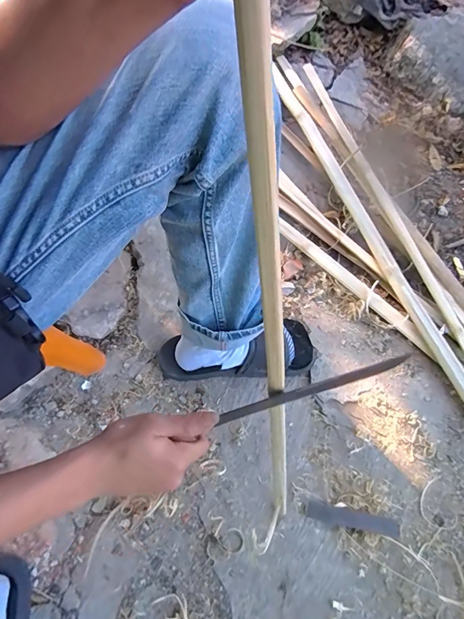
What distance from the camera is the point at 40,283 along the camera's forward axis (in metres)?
0.33

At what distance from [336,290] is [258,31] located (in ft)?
1.98

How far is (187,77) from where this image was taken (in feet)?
0.90

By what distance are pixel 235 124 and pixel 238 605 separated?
642mm

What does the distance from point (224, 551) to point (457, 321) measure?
581 millimetres

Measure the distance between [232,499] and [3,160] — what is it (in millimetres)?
560

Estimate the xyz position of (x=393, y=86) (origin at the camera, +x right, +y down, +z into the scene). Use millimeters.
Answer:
(425, -585, 939)

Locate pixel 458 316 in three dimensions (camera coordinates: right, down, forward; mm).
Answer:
(435, 13, 686)

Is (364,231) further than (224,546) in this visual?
Yes

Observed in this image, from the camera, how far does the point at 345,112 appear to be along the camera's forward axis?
0.93 metres

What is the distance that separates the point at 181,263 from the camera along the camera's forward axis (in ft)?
1.47

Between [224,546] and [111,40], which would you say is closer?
[111,40]

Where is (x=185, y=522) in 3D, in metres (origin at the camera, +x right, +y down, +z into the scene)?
(-0.075, 0.342, 0.574)

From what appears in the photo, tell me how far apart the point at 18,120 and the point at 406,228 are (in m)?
0.71

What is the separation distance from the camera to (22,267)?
1.046 feet

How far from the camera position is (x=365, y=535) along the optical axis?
1.840 feet

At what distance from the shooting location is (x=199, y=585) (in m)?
0.54

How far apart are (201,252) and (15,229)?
18.6 centimetres

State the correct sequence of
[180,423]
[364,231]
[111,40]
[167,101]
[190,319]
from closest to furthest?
[111,40], [167,101], [180,423], [190,319], [364,231]

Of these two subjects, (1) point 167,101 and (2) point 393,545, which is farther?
(2) point 393,545

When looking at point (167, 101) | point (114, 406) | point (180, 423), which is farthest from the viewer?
point (114, 406)

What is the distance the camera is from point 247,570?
55.3 cm

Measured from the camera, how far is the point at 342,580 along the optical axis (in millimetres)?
548
